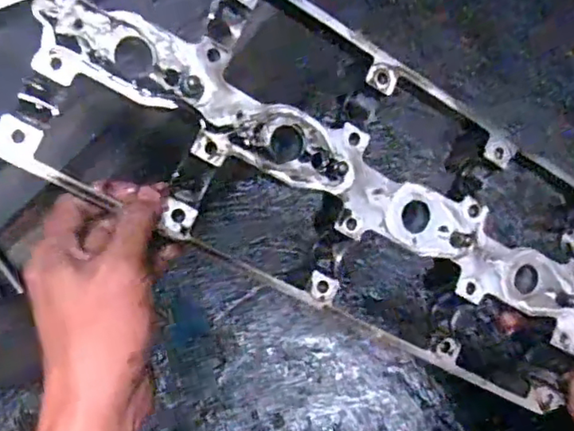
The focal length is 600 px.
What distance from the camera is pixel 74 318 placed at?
0.275 m

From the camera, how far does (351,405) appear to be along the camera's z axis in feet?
2.448

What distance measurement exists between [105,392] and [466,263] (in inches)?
10.40

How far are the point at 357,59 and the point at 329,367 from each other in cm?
46.9

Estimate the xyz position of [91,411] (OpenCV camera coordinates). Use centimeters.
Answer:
(-8.9, 9.0, 26.7)

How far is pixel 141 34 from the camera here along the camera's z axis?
34.2 cm

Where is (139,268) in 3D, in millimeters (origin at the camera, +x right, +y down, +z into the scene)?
(-75, 27, 302)

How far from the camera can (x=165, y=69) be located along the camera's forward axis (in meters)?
0.349

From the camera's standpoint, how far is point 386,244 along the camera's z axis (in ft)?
1.329

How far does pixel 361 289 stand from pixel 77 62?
0.752 ft

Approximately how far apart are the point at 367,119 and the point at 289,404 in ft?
1.490

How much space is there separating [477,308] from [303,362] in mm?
325

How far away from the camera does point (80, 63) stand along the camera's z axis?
33.4cm

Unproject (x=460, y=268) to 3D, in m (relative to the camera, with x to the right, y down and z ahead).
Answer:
(0.121, 0.038, 0.424)

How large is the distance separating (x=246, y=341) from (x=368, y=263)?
1.295 feet

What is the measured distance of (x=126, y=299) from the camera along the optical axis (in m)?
0.289

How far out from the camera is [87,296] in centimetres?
28.2

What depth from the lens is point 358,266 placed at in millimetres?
406
